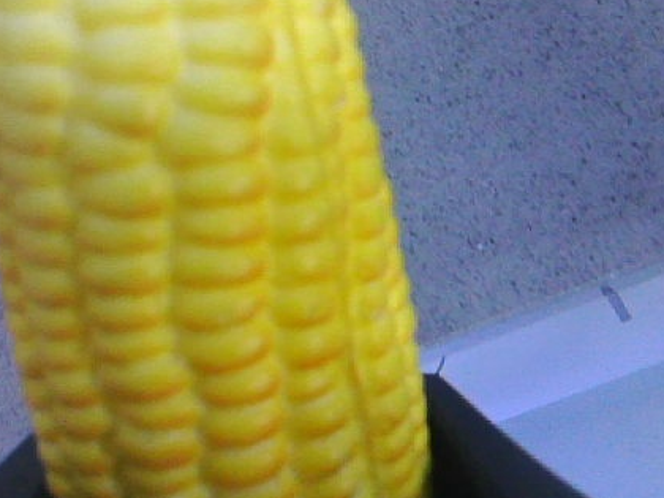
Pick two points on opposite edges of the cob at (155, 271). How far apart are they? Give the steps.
Physical size ≈ 4.5 cm
Edges: (3, 294), (397, 236)
Apparent size = √((397 − 3)² + (294 − 236)²) = 398 px
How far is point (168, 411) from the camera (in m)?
0.082
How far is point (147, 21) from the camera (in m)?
0.072
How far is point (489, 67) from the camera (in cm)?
46.1
